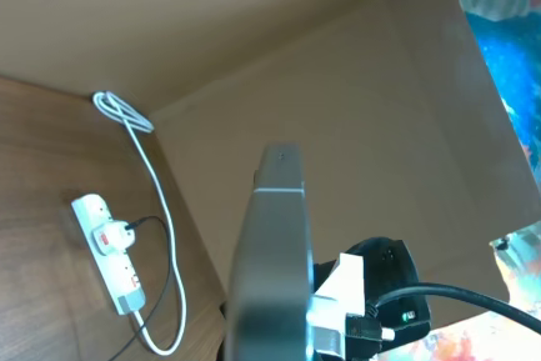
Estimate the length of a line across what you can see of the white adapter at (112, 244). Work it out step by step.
True size ~ 20.4 cm
Endpoints: (91, 194), (140, 308)
Size in the image = sqrt((140 - 91)**2 + (308 - 194)**2) = 124 px
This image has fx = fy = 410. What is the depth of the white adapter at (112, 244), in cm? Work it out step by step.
Distance from the camera = focal length * true size / size in the image = 410 * 20.4 / 124 = 67.5 cm
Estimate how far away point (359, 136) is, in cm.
94.7
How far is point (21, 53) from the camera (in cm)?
58.2
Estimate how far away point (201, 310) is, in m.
0.911
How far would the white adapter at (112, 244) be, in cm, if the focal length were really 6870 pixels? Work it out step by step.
Distance from the camera = focal length * true size / size in the image = 6870 * 20.4 / 124 = 1130.2 cm
